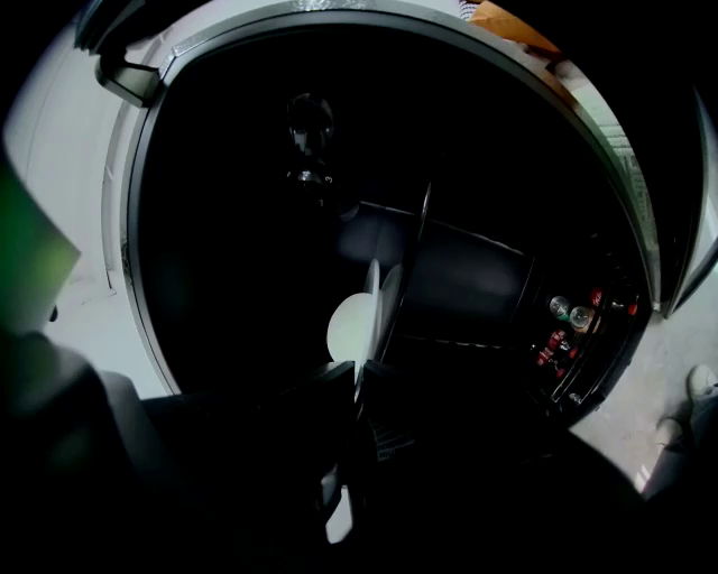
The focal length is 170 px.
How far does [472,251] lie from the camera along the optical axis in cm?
33.1

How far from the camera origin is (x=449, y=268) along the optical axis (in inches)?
13.60

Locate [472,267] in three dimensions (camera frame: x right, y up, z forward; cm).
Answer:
(26.0, 3.3, 34.2)

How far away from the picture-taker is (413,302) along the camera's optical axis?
370 mm

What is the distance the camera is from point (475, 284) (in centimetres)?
35.4

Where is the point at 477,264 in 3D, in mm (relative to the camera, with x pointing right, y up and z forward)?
(271, 40, 340)

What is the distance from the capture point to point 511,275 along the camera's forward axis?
34.2cm

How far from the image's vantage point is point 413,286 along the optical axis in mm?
361

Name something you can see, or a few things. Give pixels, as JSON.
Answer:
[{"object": "cans", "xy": [565, 315]}, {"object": "plate", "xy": [356, 320]}]

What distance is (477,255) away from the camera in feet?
1.09

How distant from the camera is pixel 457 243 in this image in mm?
328
